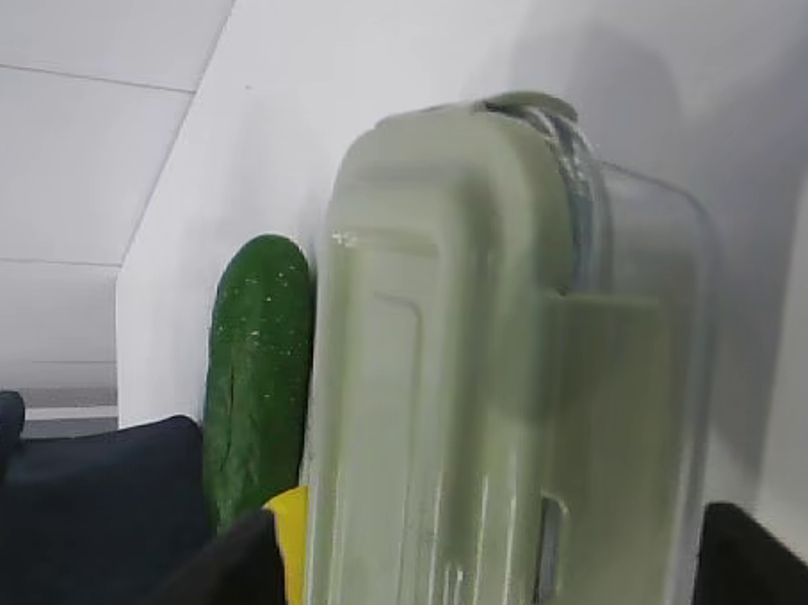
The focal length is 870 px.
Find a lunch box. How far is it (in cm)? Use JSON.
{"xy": [488, 433], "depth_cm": 14.6}
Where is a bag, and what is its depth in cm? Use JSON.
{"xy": [45, 557], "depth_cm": 44.1}
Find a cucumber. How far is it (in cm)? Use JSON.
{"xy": [258, 388], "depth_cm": 38.6}
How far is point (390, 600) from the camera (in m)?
0.18
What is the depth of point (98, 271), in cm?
101.3
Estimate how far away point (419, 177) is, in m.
0.16
